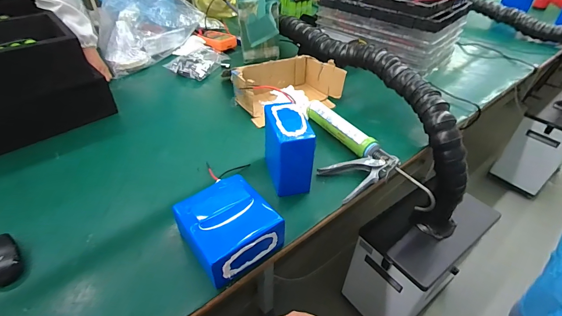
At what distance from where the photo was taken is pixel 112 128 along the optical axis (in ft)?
2.82

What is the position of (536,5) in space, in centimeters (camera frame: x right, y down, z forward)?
(159.9, -95.6, 194.7)

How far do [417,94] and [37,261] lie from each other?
90.2cm

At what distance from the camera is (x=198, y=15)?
1231 mm

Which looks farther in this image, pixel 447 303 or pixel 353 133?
pixel 447 303

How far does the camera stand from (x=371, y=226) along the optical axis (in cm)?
100.5

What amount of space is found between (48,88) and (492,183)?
218.5 cm

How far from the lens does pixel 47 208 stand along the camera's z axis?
0.62 metres

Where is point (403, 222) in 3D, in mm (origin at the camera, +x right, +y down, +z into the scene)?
(391, 208, 988)

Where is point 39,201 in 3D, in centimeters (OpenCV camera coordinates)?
(-50.3, 9.2, 62.9)

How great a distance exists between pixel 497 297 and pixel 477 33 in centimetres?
130.7

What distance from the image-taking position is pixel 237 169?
2.345ft

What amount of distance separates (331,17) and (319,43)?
1.080 ft

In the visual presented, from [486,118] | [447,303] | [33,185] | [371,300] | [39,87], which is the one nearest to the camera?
[33,185]

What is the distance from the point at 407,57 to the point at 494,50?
22.50 inches

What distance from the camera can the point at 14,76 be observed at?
731mm

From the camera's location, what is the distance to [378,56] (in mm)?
906

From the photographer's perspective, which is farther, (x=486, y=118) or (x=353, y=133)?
(x=486, y=118)

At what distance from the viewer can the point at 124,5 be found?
1200mm

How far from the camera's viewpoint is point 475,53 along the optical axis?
1359 millimetres

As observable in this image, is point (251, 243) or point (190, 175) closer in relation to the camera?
point (251, 243)

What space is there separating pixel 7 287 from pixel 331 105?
846 millimetres

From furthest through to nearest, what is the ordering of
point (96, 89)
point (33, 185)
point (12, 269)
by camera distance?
1. point (96, 89)
2. point (33, 185)
3. point (12, 269)
